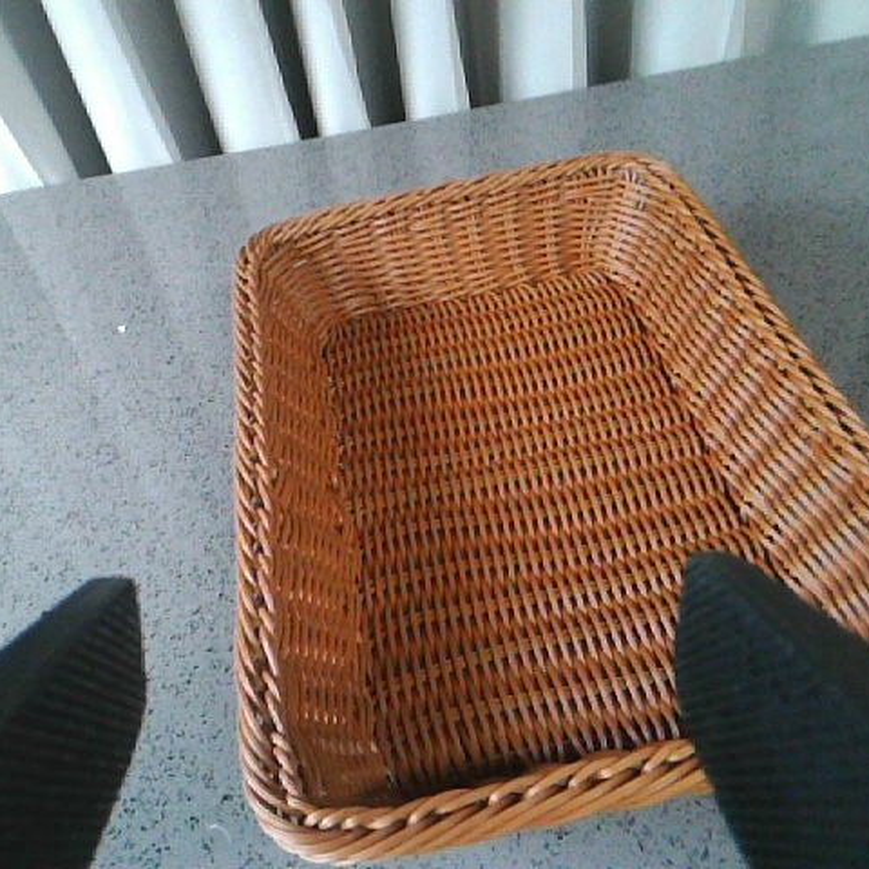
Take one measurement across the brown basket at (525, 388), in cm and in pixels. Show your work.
True size ≈ 23.6 cm
Edges: (240, 559), (861, 424)
Apparent size = √((861 - 240)² + (559 - 424)²) = 636 px
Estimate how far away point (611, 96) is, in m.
0.67
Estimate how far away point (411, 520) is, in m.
0.39
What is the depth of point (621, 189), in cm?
48.3
